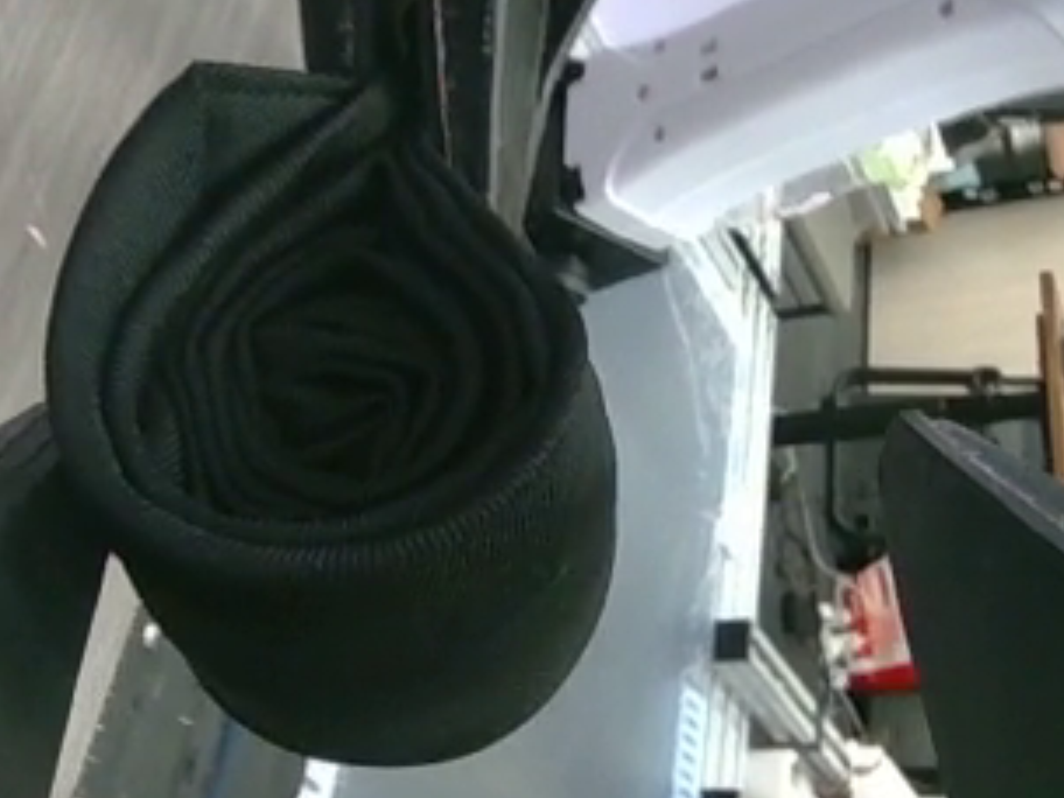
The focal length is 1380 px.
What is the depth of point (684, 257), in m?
0.980
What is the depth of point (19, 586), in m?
0.118
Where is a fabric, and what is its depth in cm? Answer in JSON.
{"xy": [330, 414], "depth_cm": 13.5}
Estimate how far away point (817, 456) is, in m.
3.770
